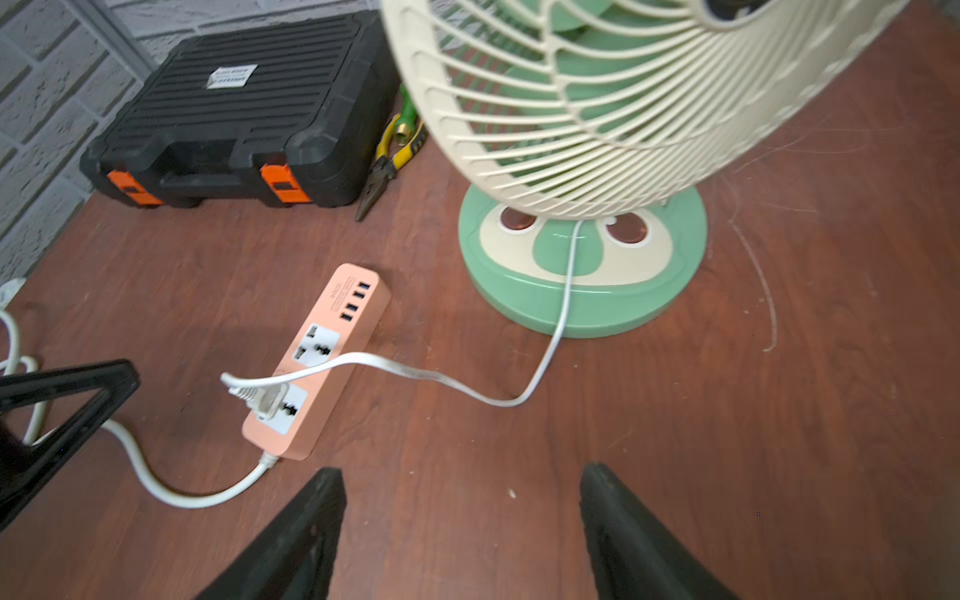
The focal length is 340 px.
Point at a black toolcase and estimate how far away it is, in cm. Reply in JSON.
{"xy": [275, 136], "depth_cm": 36.1}
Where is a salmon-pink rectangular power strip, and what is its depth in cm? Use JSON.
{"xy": [341, 321], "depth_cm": 30.3}
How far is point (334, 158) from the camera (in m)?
0.353
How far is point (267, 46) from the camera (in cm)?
45.2
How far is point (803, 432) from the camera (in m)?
0.232
